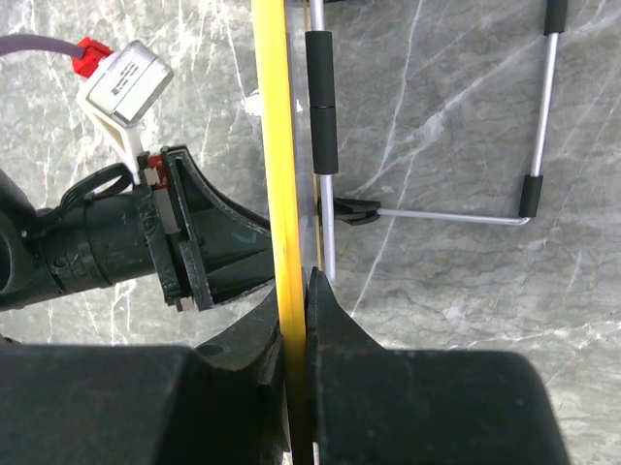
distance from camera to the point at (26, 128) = 45.6 centimetres.
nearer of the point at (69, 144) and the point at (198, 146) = The point at (198, 146).
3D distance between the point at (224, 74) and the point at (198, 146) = 7.1 centimetres.
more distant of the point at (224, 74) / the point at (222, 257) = The point at (224, 74).
